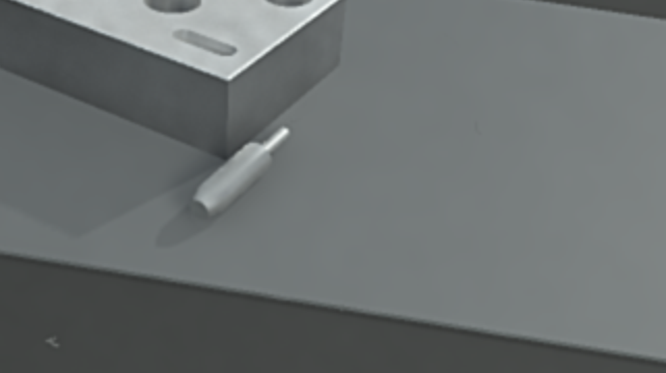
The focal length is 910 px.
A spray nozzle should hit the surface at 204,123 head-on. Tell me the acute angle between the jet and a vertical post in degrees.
90°
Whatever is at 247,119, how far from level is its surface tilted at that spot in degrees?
90°
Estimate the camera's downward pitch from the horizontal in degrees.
37°
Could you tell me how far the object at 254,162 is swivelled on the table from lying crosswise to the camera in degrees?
62°
